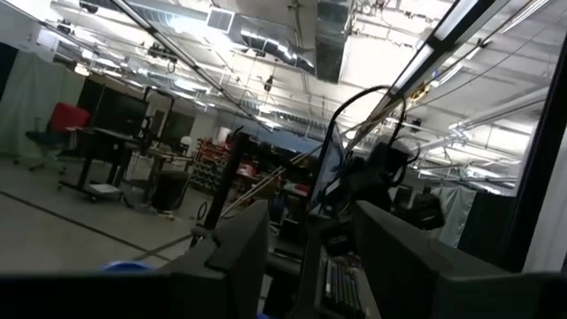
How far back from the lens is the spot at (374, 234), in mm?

~86 millimetres

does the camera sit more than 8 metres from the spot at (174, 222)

nope

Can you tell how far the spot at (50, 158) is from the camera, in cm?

~436.5 centimetres

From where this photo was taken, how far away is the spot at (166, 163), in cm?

~447.0 centimetres

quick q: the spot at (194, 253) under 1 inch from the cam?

nope

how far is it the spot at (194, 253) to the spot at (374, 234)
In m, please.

~0.052 metres

